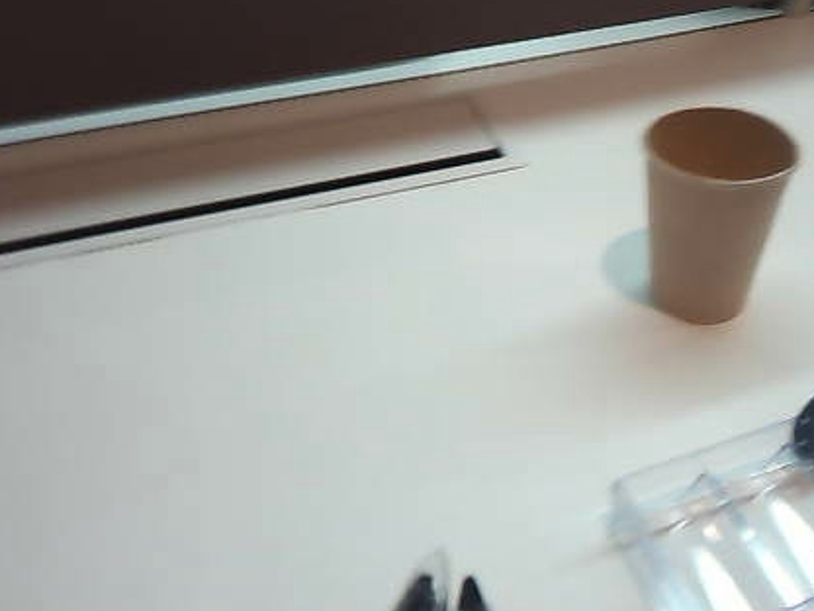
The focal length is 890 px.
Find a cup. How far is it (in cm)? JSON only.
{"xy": [719, 161], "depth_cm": 46.3}
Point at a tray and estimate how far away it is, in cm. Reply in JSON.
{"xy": [758, 549], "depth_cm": 34.8}
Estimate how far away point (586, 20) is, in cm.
70.1
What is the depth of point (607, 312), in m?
0.465
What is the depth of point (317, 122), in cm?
63.3
